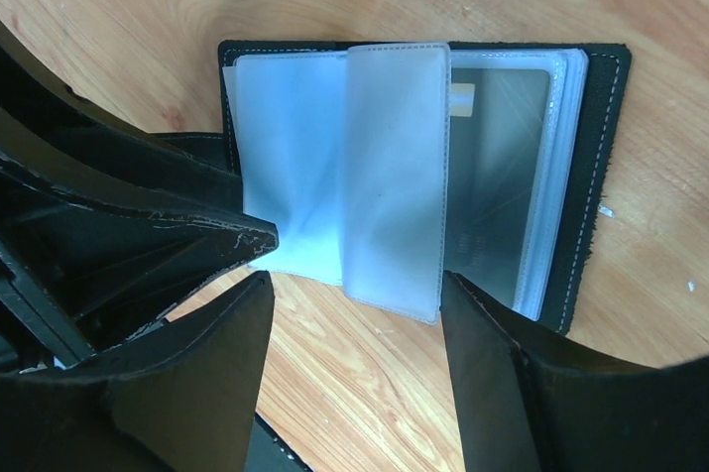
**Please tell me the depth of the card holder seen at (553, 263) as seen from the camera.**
Depth: 6.0 in.

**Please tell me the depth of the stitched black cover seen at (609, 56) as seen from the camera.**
Depth: 5.1 in.

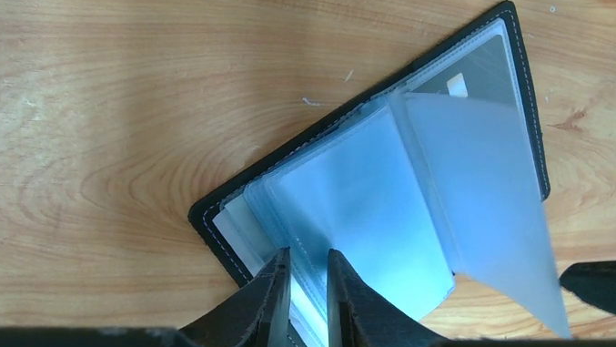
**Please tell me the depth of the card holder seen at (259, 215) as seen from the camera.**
Depth: 5.5 in.

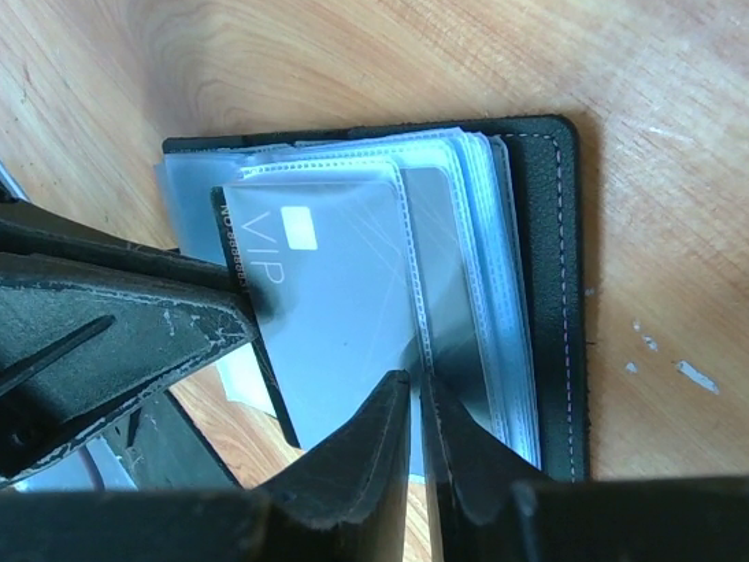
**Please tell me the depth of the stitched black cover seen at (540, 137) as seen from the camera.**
Depth: 4.5 in.

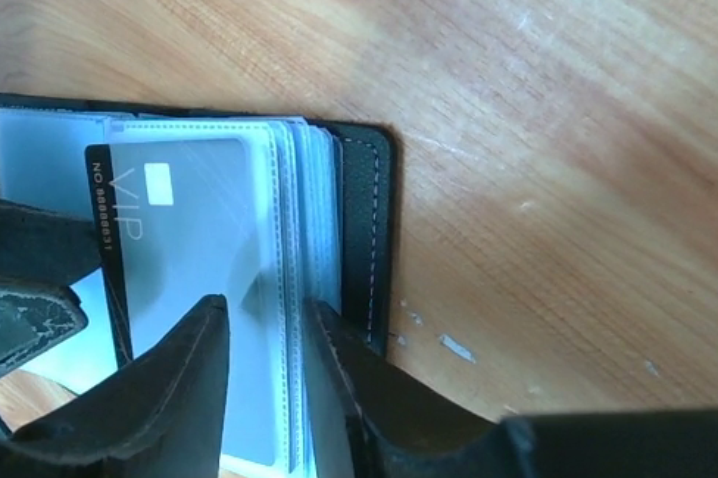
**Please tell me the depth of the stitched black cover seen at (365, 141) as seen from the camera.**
Depth: 5.3 in.

